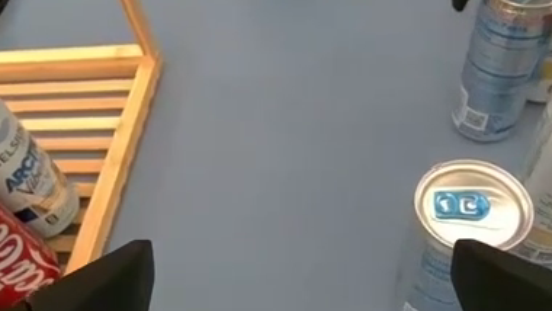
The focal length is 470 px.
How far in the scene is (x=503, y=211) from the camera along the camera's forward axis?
8.59 inches

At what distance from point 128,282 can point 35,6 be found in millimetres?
649

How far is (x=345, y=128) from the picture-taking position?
43.0cm

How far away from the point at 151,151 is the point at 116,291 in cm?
36.9

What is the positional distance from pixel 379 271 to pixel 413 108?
0.540 ft

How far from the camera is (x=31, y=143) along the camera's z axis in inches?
13.19

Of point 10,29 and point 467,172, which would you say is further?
point 10,29

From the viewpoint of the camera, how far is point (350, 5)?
1.761 feet

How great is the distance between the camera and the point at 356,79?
466mm

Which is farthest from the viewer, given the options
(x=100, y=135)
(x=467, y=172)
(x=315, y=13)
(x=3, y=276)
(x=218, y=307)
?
(x=315, y=13)

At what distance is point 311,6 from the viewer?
21.41 inches

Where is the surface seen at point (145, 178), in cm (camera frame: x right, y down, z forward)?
(-11.8, 2.1, 42.2)

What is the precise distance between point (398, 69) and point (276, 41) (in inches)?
5.30

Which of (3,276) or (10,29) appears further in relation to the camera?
(10,29)

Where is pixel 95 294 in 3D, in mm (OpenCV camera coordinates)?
(-30, 23, 75)

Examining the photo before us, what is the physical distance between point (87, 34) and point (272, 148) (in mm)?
301

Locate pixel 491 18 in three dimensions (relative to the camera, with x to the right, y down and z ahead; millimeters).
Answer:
(145, -92, 326)

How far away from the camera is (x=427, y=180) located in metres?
0.232

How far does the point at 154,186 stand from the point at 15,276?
140 millimetres

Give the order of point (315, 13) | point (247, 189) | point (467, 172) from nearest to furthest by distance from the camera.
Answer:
point (467, 172) < point (247, 189) < point (315, 13)

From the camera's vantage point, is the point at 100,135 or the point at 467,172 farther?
the point at 100,135

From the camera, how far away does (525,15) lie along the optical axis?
0.310 m

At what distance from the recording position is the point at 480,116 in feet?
1.264
